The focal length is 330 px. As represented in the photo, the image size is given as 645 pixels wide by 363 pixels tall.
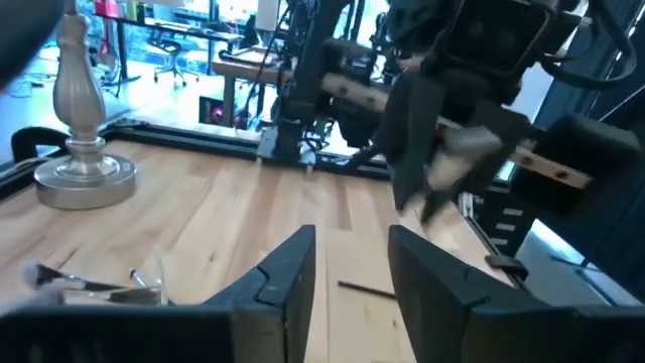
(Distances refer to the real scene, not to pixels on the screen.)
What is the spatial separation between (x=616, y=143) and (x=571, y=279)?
7.633 feet

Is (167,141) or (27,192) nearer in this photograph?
(27,192)

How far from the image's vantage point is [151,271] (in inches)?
14.59

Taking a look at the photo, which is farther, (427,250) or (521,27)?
(521,27)

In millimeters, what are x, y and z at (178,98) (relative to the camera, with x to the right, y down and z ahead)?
(-1597, -946, 3561)

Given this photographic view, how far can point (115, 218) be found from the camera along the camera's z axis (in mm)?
444

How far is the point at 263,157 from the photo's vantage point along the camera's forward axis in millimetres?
681

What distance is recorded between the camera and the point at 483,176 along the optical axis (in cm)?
17.7

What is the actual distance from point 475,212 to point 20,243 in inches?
30.61

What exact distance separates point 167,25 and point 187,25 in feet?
0.70

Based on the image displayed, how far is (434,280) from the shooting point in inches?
2.81

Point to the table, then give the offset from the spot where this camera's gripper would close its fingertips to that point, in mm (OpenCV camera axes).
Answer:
(202,218), offset (-190, 30, 369)

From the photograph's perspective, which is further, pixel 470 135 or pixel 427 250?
pixel 470 135

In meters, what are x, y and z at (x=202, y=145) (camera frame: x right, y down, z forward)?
(-0.257, -0.082, 0.684)

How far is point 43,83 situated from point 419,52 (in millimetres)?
4377

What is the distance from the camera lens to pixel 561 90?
2.40 meters

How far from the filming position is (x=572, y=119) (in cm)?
17.1

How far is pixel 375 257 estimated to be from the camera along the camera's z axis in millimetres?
465
